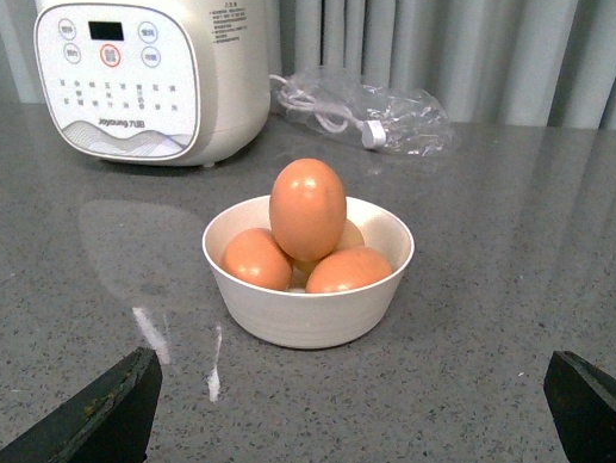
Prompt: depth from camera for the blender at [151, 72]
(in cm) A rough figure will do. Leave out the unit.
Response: 41

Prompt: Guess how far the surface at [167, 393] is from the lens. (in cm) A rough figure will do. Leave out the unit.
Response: 22

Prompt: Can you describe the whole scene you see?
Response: A round, pale bowl holding several brown eggs sits on a dark grey speckled surface. Behind it are a white appliance with a control panel on the left and a white plug and cable in clear plastic, in front of a pale ridged backdrop. Dark gripper fingers show at the lower left and right edges.

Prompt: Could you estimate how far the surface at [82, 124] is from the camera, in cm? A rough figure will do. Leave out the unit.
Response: 44

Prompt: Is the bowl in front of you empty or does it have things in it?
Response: The bowl is filled with eggs, which pile up above its rim.

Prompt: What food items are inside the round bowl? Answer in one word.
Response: Eggs

